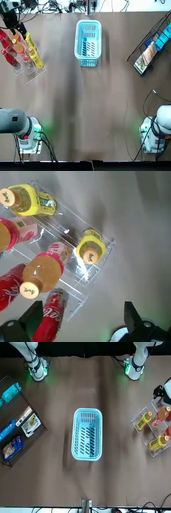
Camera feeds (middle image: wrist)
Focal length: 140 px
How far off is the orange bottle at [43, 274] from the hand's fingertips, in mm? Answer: 111 mm
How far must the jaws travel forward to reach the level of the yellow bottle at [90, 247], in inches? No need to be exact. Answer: 5 in
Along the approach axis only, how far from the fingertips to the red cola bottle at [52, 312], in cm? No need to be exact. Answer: 11 cm
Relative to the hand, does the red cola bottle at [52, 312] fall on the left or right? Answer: left
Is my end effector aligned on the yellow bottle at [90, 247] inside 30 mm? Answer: nope
